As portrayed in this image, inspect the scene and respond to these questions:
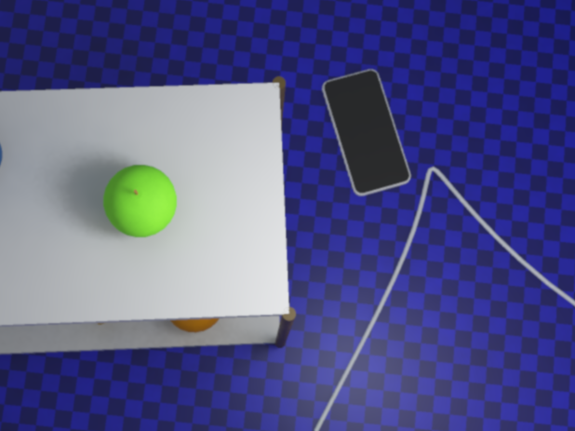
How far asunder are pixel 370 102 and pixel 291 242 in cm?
19.3

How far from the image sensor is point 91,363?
48.04 inches

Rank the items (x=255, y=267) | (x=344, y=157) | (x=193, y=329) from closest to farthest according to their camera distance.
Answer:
(x=255, y=267) < (x=193, y=329) < (x=344, y=157)

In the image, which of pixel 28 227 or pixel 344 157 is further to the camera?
pixel 344 157

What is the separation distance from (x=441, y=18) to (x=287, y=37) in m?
0.191

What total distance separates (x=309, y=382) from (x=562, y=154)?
406 millimetres

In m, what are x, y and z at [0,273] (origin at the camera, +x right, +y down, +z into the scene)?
(-0.245, 0.049, 0.918)

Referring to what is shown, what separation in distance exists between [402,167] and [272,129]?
35.2cm

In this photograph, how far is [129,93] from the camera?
0.953m

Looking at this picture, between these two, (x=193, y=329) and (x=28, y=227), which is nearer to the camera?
(x=28, y=227)

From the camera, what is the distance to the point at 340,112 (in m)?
1.279

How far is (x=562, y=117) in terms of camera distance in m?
1.295

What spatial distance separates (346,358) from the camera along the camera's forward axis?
1230 millimetres

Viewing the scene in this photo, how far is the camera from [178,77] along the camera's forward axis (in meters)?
1.290

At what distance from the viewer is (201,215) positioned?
0.933 metres

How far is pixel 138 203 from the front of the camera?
0.876 meters

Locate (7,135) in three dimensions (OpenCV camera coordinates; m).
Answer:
(-0.245, -0.070, 0.942)

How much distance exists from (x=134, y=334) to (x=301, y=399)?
0.204 metres

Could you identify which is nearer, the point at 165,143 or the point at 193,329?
the point at 165,143

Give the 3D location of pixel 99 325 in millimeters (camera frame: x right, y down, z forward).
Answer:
(-213, 124, 1214)

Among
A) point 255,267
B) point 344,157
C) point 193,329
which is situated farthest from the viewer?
point 344,157

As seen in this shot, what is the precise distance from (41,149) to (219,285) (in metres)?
0.197

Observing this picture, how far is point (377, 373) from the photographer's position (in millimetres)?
1228
